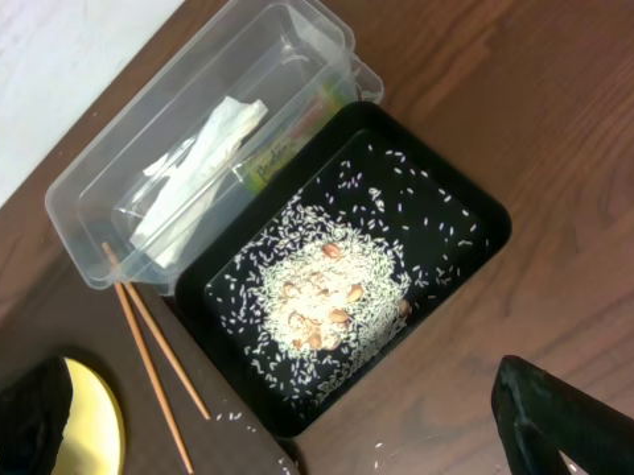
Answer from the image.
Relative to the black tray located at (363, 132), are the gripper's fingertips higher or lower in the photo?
The gripper's fingertips are lower in the photo.
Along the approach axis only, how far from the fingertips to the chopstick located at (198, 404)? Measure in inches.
Estimated 9.8 in.
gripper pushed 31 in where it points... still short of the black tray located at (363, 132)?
No.
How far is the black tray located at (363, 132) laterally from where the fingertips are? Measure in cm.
8.5 cm to the right.
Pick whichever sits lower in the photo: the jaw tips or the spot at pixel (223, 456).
In the photo, the spot at pixel (223, 456) appears lower than the jaw tips.
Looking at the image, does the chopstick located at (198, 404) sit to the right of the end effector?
No.
